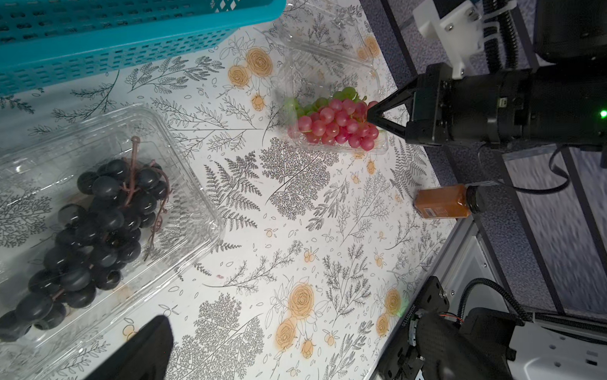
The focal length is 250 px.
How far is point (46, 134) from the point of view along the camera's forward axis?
0.698 ft

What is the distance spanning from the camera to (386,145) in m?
0.48

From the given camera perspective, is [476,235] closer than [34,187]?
No

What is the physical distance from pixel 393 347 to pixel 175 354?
0.32 metres

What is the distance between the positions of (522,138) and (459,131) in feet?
0.15

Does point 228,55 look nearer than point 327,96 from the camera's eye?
Yes

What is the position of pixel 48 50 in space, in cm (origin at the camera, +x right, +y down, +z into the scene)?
(-15.3, -7.8, 14.3)

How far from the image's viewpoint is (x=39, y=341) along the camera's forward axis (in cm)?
19.9

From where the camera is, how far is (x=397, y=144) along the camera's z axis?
1.638 feet

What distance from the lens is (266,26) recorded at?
0.36 m

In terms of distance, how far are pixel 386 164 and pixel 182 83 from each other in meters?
0.35

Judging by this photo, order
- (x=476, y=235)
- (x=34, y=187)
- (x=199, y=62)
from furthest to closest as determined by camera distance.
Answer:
1. (x=476, y=235)
2. (x=199, y=62)
3. (x=34, y=187)

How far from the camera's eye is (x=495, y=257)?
25.28 inches

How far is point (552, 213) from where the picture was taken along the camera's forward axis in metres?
0.52

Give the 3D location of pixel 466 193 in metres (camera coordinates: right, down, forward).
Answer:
(0.265, 0.004, 0.433)

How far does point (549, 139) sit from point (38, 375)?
42.9 centimetres

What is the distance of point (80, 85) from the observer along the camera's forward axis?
0.23 metres

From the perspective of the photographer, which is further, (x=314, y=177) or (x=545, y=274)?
(x=545, y=274)

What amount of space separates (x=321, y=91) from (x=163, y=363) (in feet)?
1.26

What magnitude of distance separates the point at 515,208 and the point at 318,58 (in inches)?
19.70

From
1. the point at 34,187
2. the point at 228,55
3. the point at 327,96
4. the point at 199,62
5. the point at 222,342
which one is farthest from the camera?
the point at 327,96

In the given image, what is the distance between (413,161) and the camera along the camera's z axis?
0.52 meters

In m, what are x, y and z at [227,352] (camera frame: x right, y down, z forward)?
(-0.083, 0.163, 0.280)
